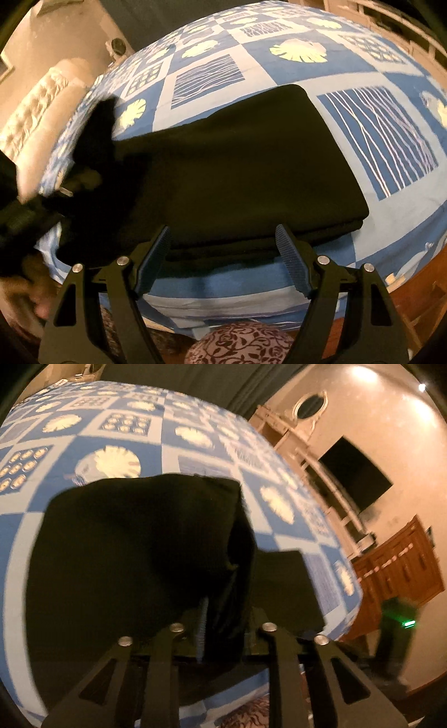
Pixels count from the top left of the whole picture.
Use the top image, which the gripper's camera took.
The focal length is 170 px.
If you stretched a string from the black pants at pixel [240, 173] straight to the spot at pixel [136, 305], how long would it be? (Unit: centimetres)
Approx. 12.6 centimeters
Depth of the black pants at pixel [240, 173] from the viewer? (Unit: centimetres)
Approx. 15.0 centimeters
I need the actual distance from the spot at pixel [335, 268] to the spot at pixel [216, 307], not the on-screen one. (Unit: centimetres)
Approx. 13.1 centimeters
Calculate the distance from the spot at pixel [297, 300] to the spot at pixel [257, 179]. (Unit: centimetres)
Approx. 12.1 centimeters
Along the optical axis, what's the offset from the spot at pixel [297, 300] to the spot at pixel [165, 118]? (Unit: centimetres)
Approx. 17.1 centimeters
